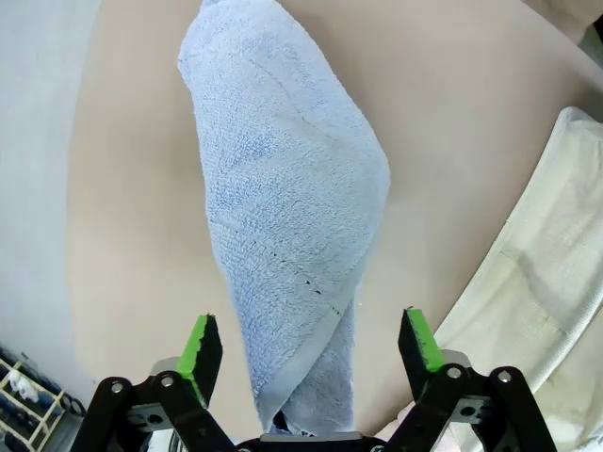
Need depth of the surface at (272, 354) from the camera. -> 0.118 metres
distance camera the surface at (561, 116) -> 0.210 metres
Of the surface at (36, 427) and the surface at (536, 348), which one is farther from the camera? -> The surface at (36, 427)
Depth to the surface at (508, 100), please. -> 0.214 metres
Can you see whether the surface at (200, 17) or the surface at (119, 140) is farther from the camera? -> The surface at (119, 140)
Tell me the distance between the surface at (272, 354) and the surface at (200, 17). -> 0.192 metres
